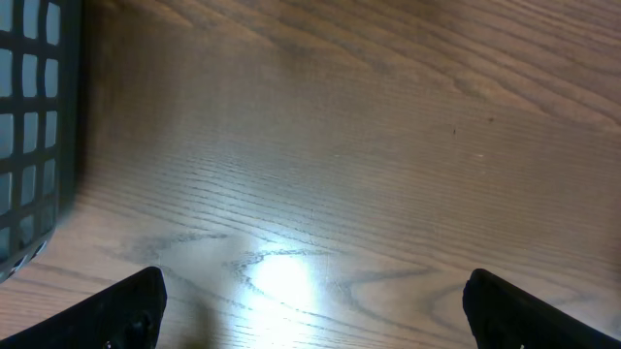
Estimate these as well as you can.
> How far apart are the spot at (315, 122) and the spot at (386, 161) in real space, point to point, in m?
Measured point to point, the spot at (315, 122) and the spot at (386, 161) are 0.080 m apart.
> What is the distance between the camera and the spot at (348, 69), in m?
From where the picture was taken, the spot at (348, 69) is about 0.289 m away.
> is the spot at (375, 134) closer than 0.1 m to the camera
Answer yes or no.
no
